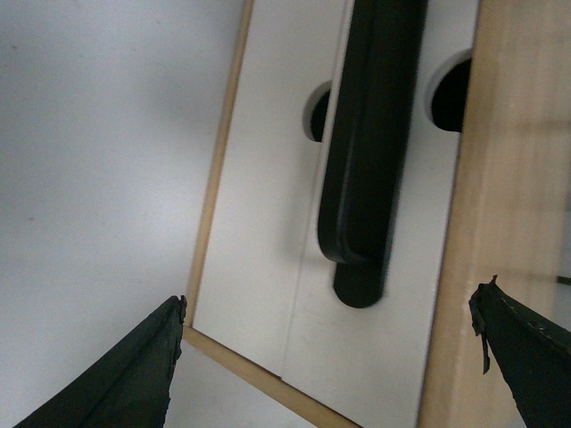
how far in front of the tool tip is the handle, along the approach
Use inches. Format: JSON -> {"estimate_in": 3.2}
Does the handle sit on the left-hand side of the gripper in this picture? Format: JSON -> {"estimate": false}
